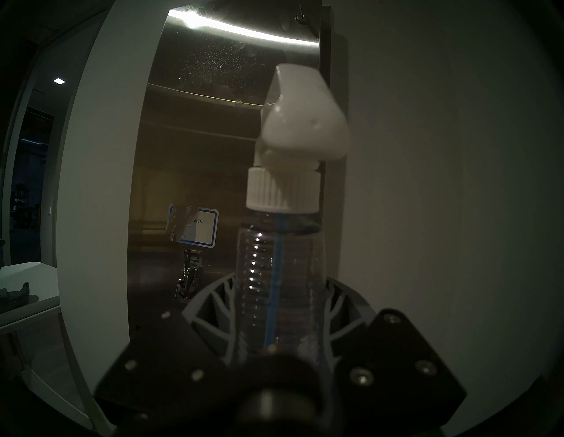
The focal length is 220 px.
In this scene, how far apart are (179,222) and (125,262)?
0.609 ft

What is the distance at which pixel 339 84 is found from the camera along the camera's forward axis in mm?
362

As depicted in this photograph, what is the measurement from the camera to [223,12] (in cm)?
32.6

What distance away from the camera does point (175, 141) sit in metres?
0.332

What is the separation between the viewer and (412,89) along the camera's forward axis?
1.143 feet

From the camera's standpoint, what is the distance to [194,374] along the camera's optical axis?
0.049 m

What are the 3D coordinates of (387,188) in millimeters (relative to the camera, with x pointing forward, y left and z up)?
(352, -185, 47)

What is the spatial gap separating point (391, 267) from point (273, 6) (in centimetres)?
50.1

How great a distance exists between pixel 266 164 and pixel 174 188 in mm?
299

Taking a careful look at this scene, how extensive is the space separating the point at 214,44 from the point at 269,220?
39.8 cm

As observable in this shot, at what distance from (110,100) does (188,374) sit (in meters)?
0.595

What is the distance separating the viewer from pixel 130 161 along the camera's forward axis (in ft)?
1.320

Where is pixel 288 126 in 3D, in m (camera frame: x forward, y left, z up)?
(0.071, -0.003, 0.030)

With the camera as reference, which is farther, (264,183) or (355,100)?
(355,100)

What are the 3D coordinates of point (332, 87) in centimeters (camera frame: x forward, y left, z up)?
(36.3, -9.6, 23.0)

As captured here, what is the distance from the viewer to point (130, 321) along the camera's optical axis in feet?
1.117

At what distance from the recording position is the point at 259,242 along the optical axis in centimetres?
8.0

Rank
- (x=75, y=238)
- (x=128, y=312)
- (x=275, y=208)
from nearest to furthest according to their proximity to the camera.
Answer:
(x=275, y=208) → (x=128, y=312) → (x=75, y=238)

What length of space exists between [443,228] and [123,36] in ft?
2.744

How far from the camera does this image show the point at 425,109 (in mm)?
346

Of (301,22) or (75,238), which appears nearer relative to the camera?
(301,22)

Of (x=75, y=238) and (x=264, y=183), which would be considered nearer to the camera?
(x=264, y=183)

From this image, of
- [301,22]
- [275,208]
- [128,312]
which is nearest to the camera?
[275,208]
